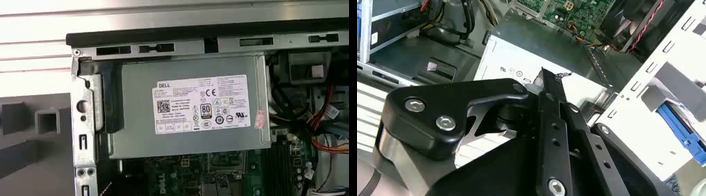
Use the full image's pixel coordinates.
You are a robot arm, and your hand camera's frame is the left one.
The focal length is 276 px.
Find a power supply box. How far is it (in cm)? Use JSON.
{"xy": [186, 107], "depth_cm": 22.2}
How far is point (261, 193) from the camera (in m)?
0.358
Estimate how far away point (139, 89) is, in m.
0.221
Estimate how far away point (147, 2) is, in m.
0.382
